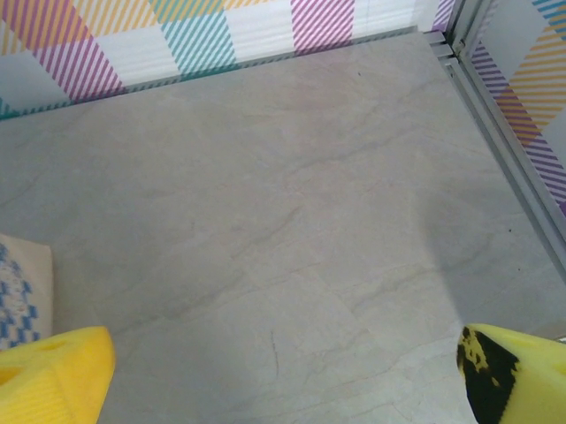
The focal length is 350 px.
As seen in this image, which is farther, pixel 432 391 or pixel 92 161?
pixel 92 161

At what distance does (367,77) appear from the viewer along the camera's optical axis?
0.48 meters

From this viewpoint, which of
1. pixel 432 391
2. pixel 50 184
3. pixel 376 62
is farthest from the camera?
pixel 376 62

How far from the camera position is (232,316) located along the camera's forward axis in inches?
13.97

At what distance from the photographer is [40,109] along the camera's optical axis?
0.53 m

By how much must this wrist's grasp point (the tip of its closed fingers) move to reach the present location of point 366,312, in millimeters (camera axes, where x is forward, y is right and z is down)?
(251, 86, 63)

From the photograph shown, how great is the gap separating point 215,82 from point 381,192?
0.937 ft

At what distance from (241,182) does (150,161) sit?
12.9 cm

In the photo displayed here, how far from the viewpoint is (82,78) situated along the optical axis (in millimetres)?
499

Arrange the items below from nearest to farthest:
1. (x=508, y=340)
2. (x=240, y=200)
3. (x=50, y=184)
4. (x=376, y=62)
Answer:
(x=508, y=340) → (x=240, y=200) → (x=50, y=184) → (x=376, y=62)

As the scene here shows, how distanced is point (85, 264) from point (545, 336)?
18.82 inches

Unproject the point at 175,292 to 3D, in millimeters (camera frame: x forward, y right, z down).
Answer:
(371, -111, 85)

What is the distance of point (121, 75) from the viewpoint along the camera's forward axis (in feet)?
1.65

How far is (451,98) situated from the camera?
450 millimetres

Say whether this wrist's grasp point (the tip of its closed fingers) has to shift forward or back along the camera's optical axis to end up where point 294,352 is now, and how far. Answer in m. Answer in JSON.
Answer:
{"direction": "forward", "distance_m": 0.242}

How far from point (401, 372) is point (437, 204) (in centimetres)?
18.3

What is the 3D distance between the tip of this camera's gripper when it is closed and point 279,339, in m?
0.26

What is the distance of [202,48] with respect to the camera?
19.28 inches

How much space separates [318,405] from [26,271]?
1.012 ft

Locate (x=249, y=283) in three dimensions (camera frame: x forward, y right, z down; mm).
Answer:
(369, -31, 74)

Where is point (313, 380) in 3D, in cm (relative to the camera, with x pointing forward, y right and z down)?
(32.2, 3.2, 15.6)

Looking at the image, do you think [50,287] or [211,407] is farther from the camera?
[50,287]

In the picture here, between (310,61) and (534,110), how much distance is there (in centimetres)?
29.7

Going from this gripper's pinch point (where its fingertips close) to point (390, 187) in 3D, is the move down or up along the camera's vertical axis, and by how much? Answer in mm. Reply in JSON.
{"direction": "up", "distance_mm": 65}

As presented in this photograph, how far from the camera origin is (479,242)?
0.36m

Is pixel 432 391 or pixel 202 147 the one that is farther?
pixel 202 147

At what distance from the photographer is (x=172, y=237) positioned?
40.1 centimetres
